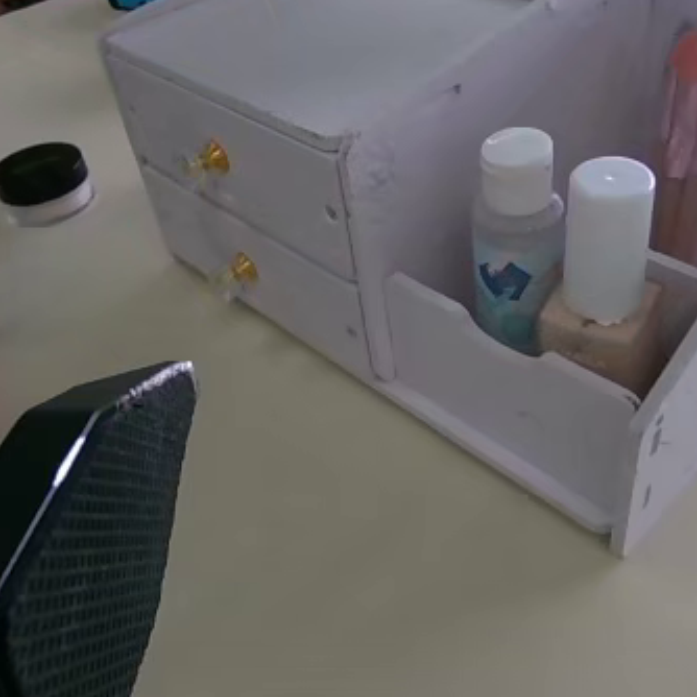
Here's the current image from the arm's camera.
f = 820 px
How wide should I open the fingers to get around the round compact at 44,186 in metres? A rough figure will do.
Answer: It measures about 0.05 metres.
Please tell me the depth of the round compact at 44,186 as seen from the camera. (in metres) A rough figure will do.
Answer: I'd estimate 0.46 metres.
